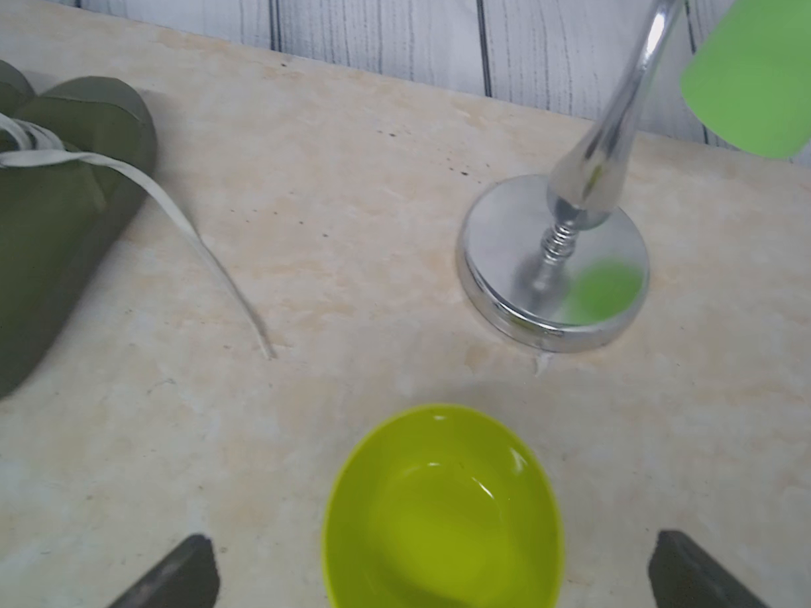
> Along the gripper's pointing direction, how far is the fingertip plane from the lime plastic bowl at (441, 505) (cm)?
Roughly 10.7 cm.
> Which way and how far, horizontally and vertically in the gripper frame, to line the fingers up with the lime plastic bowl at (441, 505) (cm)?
0.1 cm to the right, then 12.4 cm down.
